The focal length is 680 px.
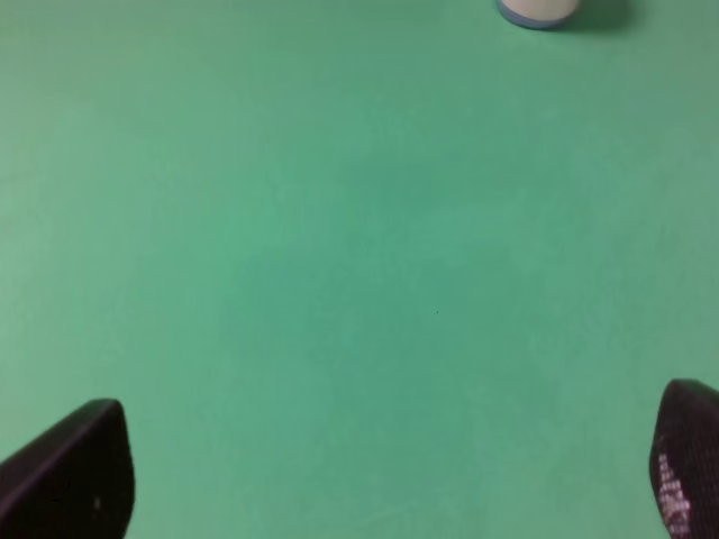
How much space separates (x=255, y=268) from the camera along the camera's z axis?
0.402 m

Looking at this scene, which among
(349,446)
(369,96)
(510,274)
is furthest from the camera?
(369,96)

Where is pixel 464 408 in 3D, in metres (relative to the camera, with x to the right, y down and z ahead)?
(0.056, 0.075, 0.361)

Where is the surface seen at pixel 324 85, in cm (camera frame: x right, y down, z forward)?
(-2.4, -12.6, 48.0)

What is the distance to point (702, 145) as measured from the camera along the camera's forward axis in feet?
1.499

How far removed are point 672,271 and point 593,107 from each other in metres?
0.133

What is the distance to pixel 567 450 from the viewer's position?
0.350m

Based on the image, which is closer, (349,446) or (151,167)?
(349,446)

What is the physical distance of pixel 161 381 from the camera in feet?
1.199

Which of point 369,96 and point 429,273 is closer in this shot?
point 429,273

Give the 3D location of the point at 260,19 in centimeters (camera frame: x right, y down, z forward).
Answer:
(-7.3, -18.4, 51.4)

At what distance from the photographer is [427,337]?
0.381 metres

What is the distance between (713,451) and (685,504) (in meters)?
0.013

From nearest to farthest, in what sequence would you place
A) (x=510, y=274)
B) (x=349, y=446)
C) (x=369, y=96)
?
1. (x=349, y=446)
2. (x=510, y=274)
3. (x=369, y=96)

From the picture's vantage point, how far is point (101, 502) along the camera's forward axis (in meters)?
0.100

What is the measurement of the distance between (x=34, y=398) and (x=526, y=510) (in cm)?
25.7

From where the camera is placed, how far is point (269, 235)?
0.414m

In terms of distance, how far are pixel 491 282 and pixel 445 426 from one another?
0.092 m

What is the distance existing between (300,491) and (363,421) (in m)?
0.047

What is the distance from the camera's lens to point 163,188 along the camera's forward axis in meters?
0.432

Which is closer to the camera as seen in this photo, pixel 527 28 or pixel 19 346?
pixel 19 346

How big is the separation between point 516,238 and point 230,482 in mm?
216

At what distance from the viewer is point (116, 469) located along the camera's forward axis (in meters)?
0.105
